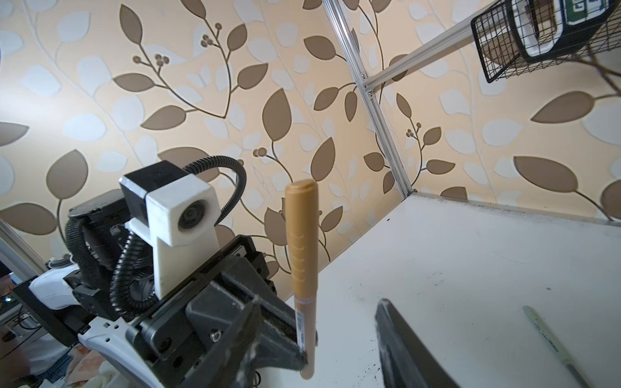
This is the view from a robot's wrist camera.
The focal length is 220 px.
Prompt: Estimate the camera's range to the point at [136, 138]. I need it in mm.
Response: 590 mm.

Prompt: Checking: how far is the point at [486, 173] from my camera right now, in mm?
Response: 588 mm.

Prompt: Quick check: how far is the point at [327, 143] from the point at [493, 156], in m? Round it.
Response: 0.48 m.

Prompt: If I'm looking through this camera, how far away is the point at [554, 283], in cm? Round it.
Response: 36 cm.

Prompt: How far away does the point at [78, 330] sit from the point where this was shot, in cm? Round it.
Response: 35 cm.

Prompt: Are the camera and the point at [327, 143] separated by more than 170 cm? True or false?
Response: False.

